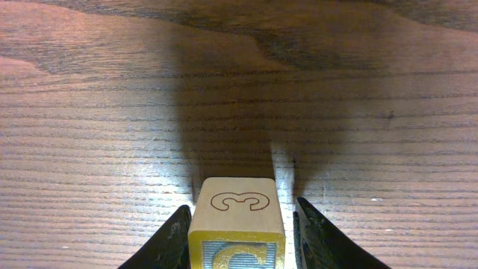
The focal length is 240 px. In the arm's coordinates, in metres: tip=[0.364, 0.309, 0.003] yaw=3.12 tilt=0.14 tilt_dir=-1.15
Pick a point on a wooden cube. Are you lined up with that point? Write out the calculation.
Wooden cube: at (235, 217)
Going straight down, the gripper lands at: (236, 222)
Offset right in the picture ≈ 0.001 m
Offset up in the picture ≈ 0.013 m
Picture right, in the arm's axes = (cos(yaw), sin(yaw)) = (cos(3.12), sin(3.12)) = (-1.000, 0.022)
Picture up, in the arm's axes = (-sin(yaw), cos(yaw)) = (-0.022, -1.000)
Move = offset right × picture right + offset up × picture up = 0.001 × (-1.000, 0.022) + 0.013 × (-0.022, -1.000) = (-0.001, -0.013) m
New position = tip + move = (0.364, 0.309) + (-0.001, -0.013) = (0.363, 0.296) m
Length of the move = √((-0.001)² + (-0.013)²) = 0.013 m
Lined up (within 0.02 m)? 0.013 < 0.02, so yes
